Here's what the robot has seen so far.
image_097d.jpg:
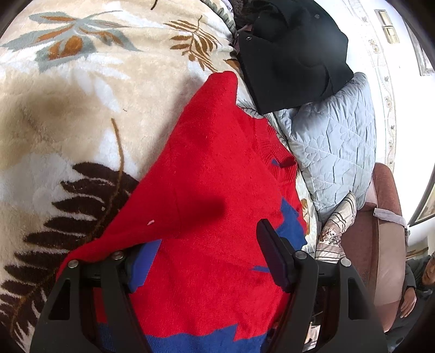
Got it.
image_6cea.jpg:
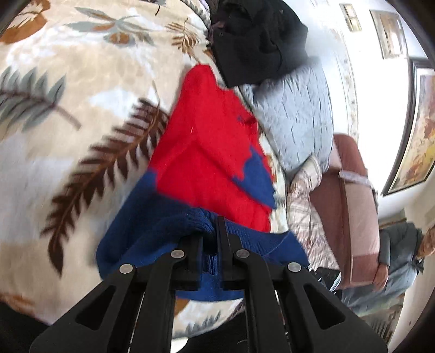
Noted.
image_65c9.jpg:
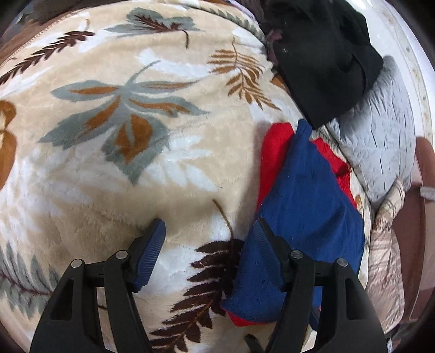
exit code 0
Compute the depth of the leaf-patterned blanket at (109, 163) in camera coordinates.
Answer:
108 millimetres.
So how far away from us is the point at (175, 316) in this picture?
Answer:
102 millimetres.
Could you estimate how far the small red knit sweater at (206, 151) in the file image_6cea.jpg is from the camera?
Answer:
252 millimetres.
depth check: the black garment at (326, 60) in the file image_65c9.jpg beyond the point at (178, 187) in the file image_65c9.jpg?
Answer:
Yes.
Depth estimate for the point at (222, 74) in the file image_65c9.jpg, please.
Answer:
184 millimetres.
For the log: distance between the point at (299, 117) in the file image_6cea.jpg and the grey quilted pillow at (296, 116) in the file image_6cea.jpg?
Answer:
23 millimetres.
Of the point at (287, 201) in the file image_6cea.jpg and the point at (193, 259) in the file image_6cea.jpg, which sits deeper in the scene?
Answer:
The point at (287, 201) in the file image_6cea.jpg.
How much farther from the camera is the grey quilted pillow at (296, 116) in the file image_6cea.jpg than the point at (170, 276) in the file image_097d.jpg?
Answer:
425 millimetres.
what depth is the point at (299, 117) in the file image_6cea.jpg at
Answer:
547 millimetres.
